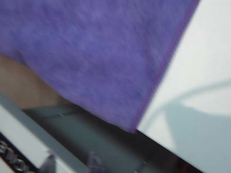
Prompt: Estimate the distance from the fingertips to the cloth at (88, 14).
Response: 16.3 cm

